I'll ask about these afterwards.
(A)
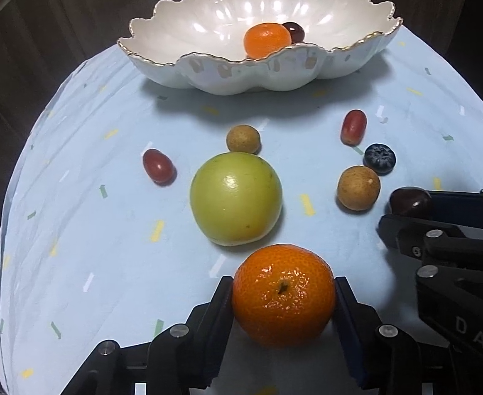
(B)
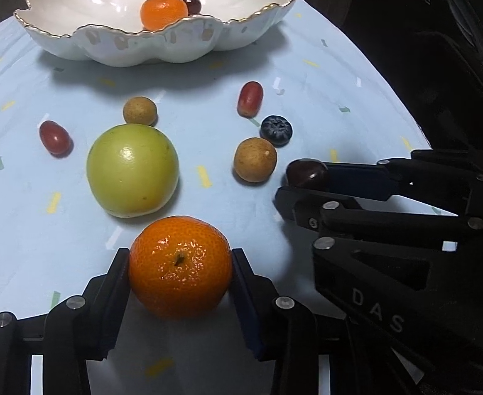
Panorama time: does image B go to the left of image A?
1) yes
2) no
2) no
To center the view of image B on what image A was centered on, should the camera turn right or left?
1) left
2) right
1) left
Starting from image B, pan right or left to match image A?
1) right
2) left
2) left
